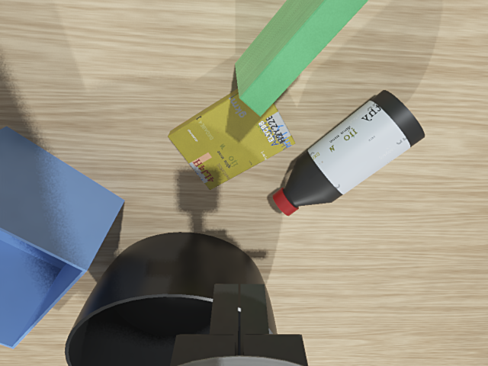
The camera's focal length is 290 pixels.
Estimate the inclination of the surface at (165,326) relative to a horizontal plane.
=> 0 deg
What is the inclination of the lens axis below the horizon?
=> 59 deg
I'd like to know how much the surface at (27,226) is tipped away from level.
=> 90 deg
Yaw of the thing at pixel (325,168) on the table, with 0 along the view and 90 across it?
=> 52 deg
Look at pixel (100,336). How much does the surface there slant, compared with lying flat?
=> 85 deg
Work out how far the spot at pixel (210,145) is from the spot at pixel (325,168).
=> 0.12m
